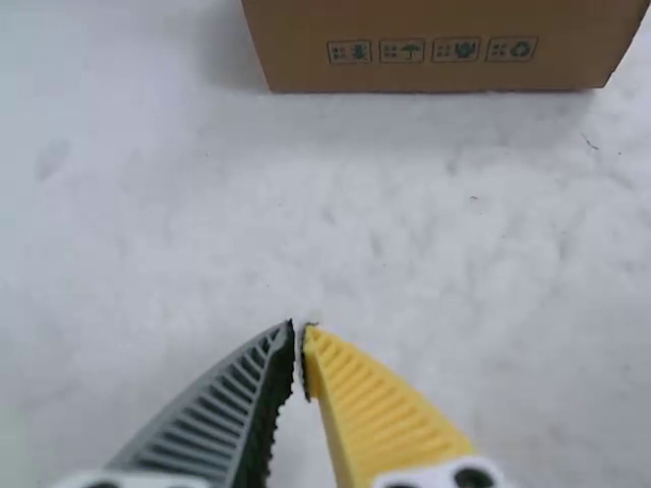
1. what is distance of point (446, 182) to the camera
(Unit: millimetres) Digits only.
207
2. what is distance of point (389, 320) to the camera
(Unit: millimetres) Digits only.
173
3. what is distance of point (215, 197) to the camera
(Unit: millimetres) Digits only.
218
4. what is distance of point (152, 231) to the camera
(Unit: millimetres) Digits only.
212
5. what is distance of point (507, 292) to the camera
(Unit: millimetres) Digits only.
179
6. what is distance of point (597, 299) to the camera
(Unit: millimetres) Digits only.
173
